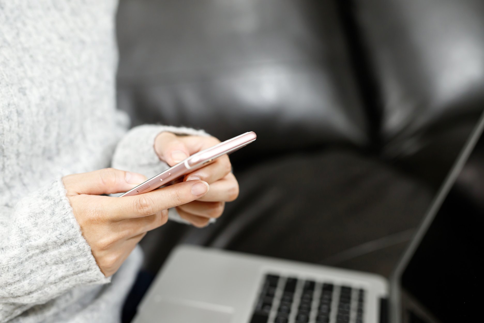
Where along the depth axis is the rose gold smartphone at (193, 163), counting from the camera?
492 mm
